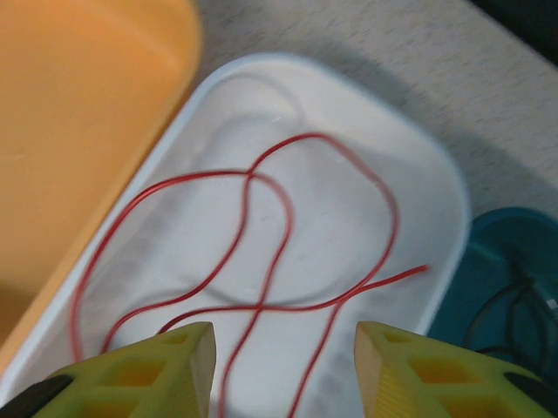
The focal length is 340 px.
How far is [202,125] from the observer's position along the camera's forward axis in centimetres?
19.1

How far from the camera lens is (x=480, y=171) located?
0.270m

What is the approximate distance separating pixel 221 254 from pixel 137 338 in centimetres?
7.2

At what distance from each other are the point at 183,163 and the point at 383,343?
156mm

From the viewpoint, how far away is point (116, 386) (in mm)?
64

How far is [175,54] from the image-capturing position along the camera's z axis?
218mm

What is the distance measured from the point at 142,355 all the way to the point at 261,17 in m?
0.249

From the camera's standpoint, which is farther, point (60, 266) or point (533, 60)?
point (533, 60)

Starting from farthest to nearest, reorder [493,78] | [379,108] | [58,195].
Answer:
[493,78] > [58,195] > [379,108]

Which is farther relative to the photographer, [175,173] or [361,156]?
[361,156]

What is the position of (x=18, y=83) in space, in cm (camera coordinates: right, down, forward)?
(-16.4, -8.1, 21.2)

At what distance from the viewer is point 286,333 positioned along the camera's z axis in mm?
225

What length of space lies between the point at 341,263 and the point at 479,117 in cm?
16.8

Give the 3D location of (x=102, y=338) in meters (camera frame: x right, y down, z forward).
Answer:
(-0.107, 0.076, 0.203)

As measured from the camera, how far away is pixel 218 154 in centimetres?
22.3

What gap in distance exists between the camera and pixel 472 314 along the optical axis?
0.251 metres

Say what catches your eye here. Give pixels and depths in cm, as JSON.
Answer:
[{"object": "white bin", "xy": [452, 218], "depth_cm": 18.8}, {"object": "teal bin", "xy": [506, 253], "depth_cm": 24.6}]

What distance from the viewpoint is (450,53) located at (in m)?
0.275
